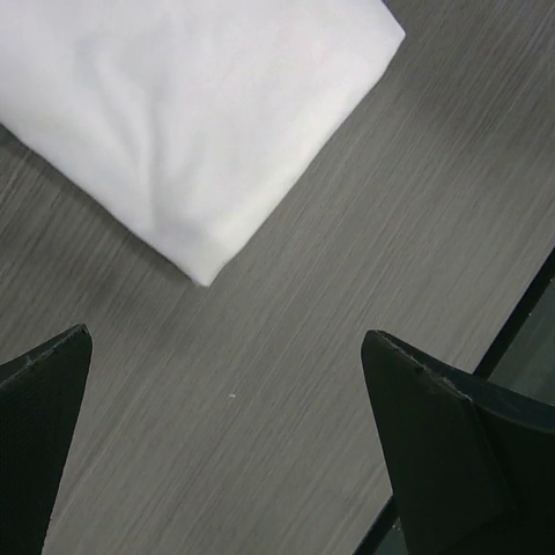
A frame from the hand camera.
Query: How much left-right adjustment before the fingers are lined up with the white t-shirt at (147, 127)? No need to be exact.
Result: Maybe 3 centimetres left.
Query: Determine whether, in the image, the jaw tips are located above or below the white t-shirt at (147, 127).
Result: In the image, the jaw tips are below the white t-shirt at (147, 127).
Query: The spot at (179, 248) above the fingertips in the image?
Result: Yes.
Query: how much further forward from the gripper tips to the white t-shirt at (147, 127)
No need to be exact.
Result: Close to 9 centimetres.
